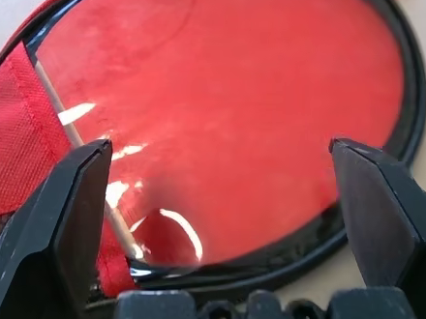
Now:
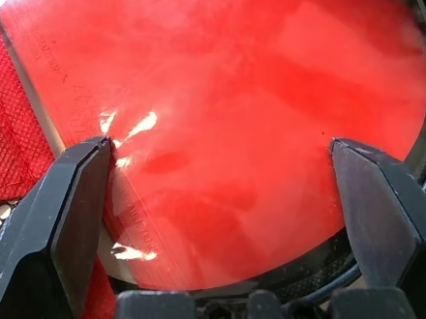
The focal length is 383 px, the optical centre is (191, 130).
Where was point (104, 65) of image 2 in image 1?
[121, 110]
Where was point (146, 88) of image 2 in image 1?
[152, 127]
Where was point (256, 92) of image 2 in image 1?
[236, 127]
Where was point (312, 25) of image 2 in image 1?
[285, 72]
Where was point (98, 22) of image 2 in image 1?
[118, 78]
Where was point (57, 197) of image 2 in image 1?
on the gripper
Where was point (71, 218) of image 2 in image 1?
on the gripper
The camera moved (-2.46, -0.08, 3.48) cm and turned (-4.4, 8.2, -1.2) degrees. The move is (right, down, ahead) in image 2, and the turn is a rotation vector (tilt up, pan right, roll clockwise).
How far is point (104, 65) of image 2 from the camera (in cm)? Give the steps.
Match in image 1: (121, 110)
Lens distortion: small
Corrected for the turn = (121, 110) rotated by (4.4, -8.2, 1.2) degrees = (62, 77)
Shift in x = 62 - 104 = -42 px
Pixels from centre = 62 - 191 = -129 px
Depth = (focal length * move right - pixels from centre * move ahead) / shift = (383 * (-2.46) - (-129) * 3.48) / (-42) = (-942.18 - (-448.92)) / (-42) = -493.26 / (-42) = 11.7 cm
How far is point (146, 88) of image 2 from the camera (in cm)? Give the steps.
Match in image 1: (152, 127)
Lens distortion: small
Corrected for the turn = (152, 127) rotated by (4.4, -8.2, 1.2) degrees = (96, 96)
Shift in x = 96 - 146 = -50 px
Pixels from centre = 96 - 191 = -95 px
Depth = (focal length * move right - pixels from centre * move ahead) / shift = (383 * (-2.46) - (-95) * 3.48) / (-50) = (-942.18 - (-330.6)) / (-50) = -611.58 / (-50) = 12.2 cm
